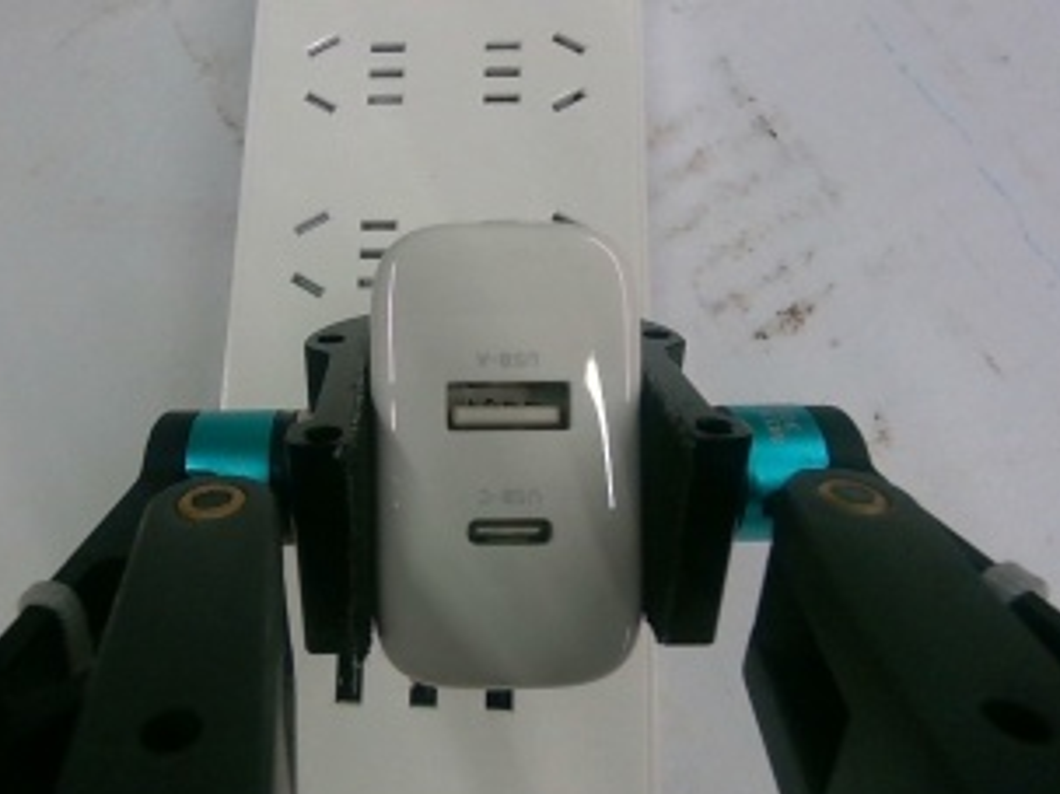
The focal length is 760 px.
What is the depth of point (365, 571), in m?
0.094
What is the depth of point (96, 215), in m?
0.197
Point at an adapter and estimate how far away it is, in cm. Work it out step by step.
Pixel: (502, 302)
Edge pixels: (505, 225), (505, 687)
Apparent size = 687 - 225 = 462 px
Physical size: about 5.9 cm
Distance from the camera = focal length * physical size / apparent size = 760 * 5.9 / 462 = 9.7 cm
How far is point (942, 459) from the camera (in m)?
0.171
